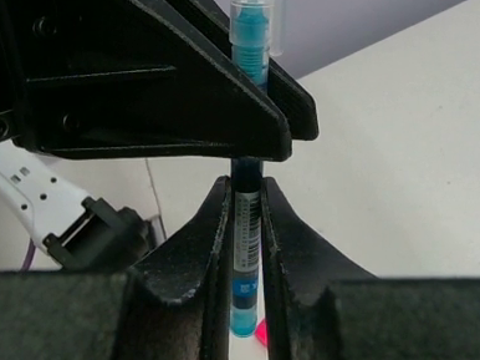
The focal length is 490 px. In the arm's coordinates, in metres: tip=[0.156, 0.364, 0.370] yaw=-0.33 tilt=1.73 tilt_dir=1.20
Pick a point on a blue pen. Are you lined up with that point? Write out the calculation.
Blue pen: pixel (258, 39)
Going straight down, the gripper lands at: (247, 177)
Offset right in the picture ≈ 0.015 m
Offset up in the picture ≈ 0.002 m
Picture right, in the arm's axes = (cos(yaw), sin(yaw)) = (cos(-0.33), sin(-0.33)) = (0.946, -0.324)
Picture up, in the arm's axes = (-sin(yaw), cos(yaw)) = (0.324, 0.946)
Move = offset right × picture right + offset up × picture up = 0.015 × (0.946, -0.324) + 0.002 × (0.324, 0.946) = (0.015, -0.003) m
Goal = tip + move = (0.156, 0.364) + (0.015, -0.003) = (0.171, 0.361) m
Length of the move = √(0.015² + (-0.003)²) = 0.015 m
Lined up (within 0.02 m)? 0.015 < 0.02, so yes
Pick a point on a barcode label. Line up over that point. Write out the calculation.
Barcode label: pixel (246, 203)
Going straight down, the gripper lands at: (247, 177)
Offset right in the picture ≈ 0.001 m
Offset up in the picture ≈ -0.013 m
Picture right, in the arm's axes = (cos(yaw), sin(yaw)) = (cos(-0.33), sin(-0.33)) = (0.946, -0.324)
Picture up, in the arm's axes = (-sin(yaw), cos(yaw)) = (0.324, 0.946)
Move = offset right × picture right + offset up × picture up = 0.001 × (0.946, -0.324) + (-0.013) × (0.324, 0.946) = (-0.003, -0.013) m
Goal = tip + move = (0.156, 0.364) + (-0.003, -0.013) = (0.153, 0.351) m
Length of the move = √((-0.003)² + (-0.013)²) = 0.013 m
Lined up before the move (within 0.02 m)? 0.013 < 0.02, so yes
